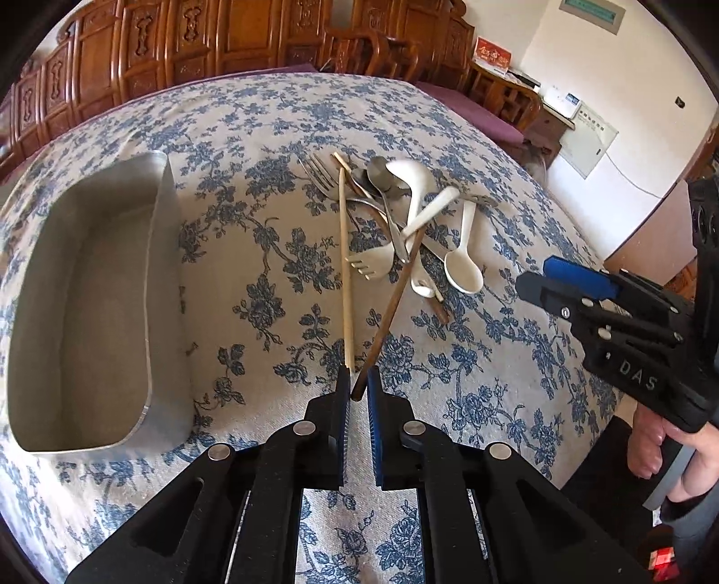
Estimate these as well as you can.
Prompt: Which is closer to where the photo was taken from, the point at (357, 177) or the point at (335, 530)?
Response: Looks like the point at (335, 530).

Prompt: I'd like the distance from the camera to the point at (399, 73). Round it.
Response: Depth: 66 centimeters.

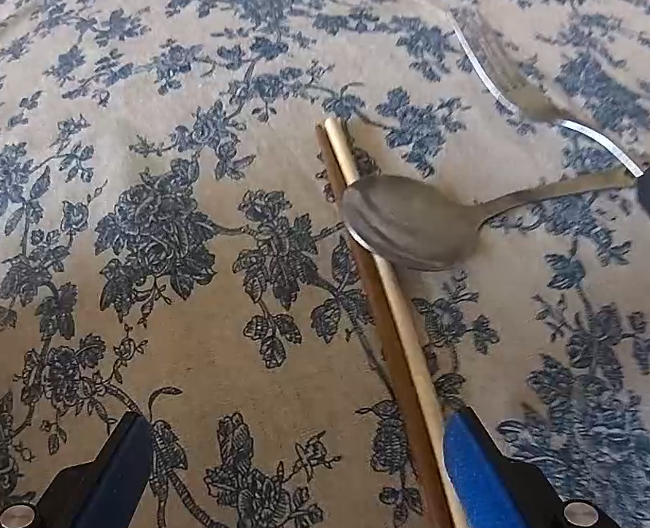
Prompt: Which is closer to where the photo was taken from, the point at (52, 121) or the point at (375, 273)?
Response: Looks like the point at (375, 273).

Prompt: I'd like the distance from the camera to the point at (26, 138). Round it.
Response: Depth: 22 centimeters.

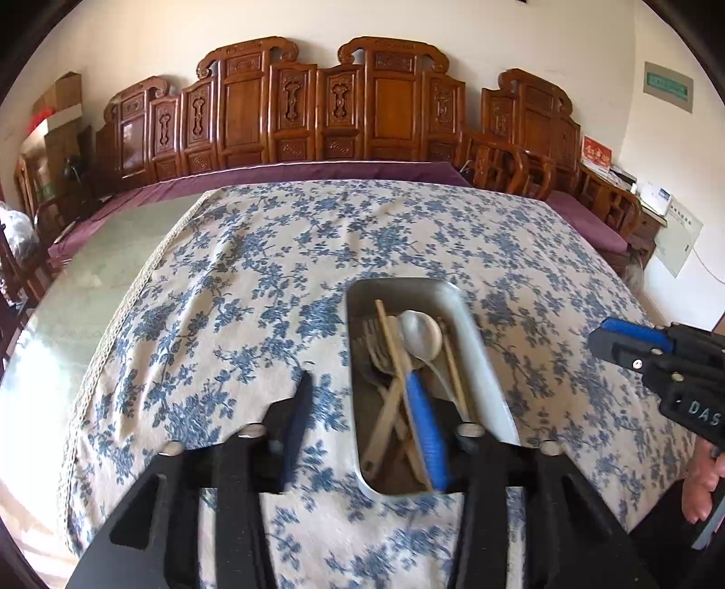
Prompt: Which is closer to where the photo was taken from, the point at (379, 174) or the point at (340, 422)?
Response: Looks like the point at (340, 422).

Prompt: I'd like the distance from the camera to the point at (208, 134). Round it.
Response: Depth: 101 centimeters.

